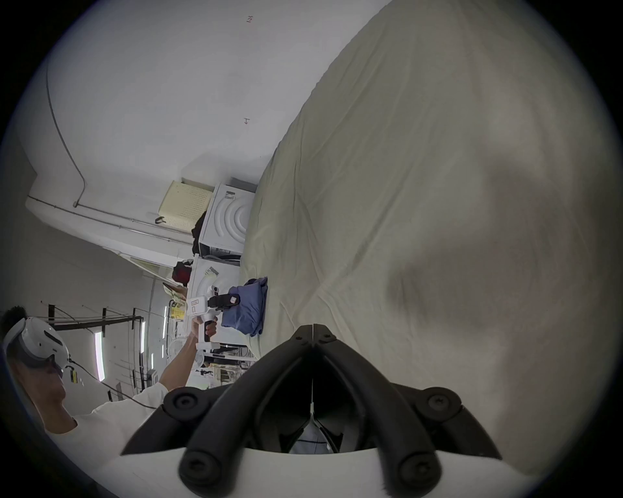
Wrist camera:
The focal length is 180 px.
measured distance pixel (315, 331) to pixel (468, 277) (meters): 0.11
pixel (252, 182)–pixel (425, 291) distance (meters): 1.73
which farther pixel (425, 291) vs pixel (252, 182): pixel (252, 182)
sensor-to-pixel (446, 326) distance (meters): 0.10
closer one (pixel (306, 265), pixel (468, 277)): pixel (468, 277)
